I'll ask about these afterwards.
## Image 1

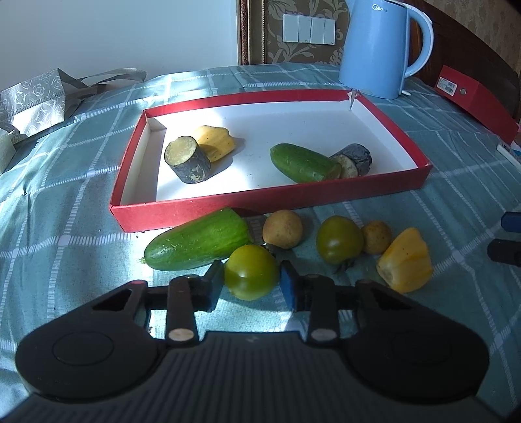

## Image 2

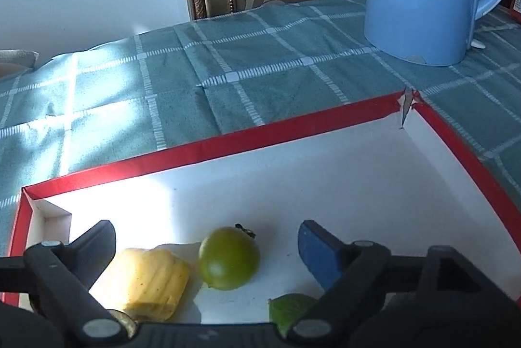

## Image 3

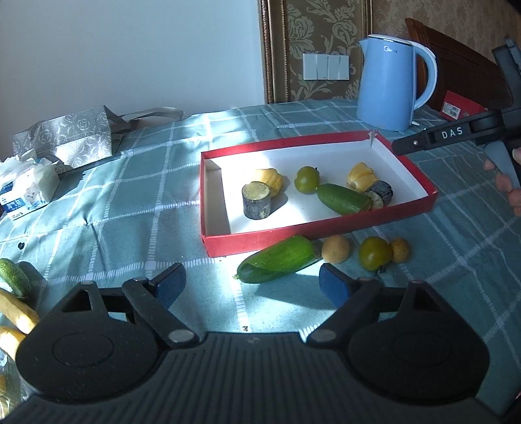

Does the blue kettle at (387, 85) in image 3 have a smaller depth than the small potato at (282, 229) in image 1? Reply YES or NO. NO
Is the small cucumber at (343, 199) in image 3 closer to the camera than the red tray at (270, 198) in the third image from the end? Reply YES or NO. NO
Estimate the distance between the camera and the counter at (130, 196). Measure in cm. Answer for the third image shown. 35.4
